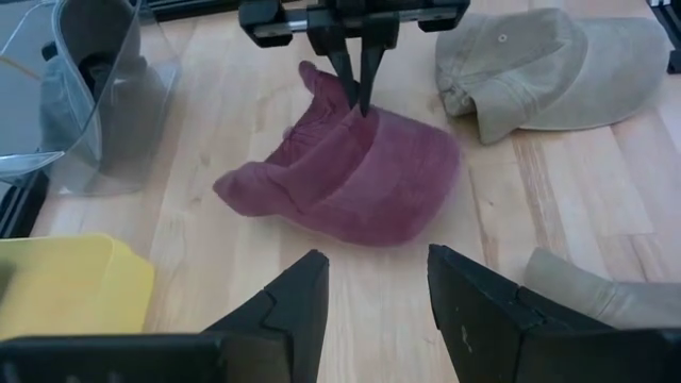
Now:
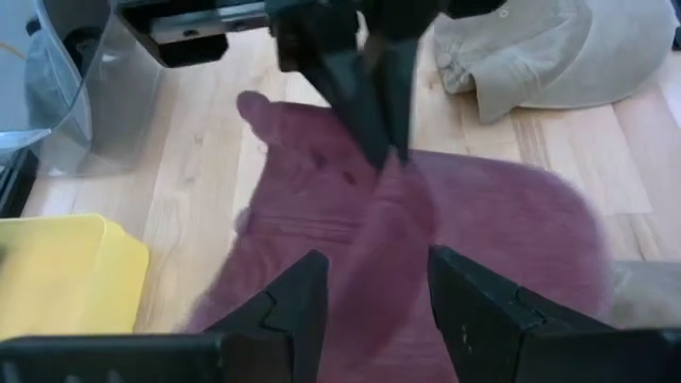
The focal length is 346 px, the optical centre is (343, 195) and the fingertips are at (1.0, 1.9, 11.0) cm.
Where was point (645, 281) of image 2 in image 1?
[646, 302]
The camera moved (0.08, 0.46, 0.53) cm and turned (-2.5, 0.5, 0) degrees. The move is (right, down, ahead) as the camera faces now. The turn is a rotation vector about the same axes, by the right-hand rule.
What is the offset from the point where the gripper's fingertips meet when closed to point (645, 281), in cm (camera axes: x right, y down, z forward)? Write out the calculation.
Match in image 1: (646, 302)
Lens distortion: small
With the camera's turn undone = (646, 302) rotated by (2.5, -0.5, 0) degrees = (637, 285)
Shift in x = 637 - 645 = -8 px, too small to triangulate
Estimated depth: about 21.4 cm
Right of the camera: about 19.0 cm
Down from the camera: about 5.4 cm
From the fingertips = (right, down, depth) - fingertips = (19.0, 5.4, 21.4) - (1.0, 1.9, 11.0) = (18.0, 3.5, 10.4) cm
Is that point where the fingertips would close? no
